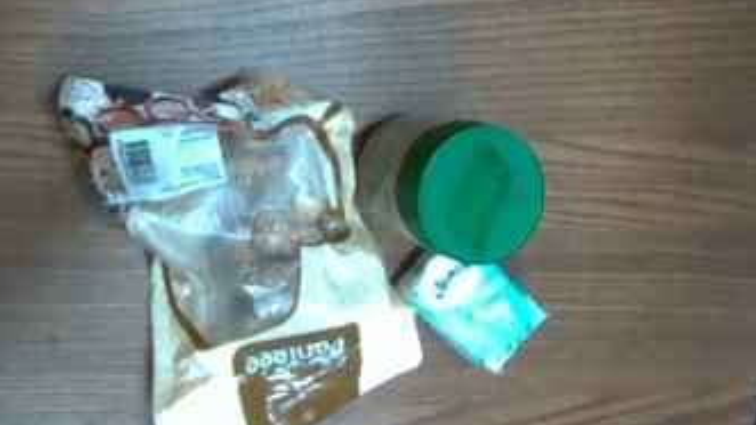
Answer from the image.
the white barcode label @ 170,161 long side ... 0.048 m
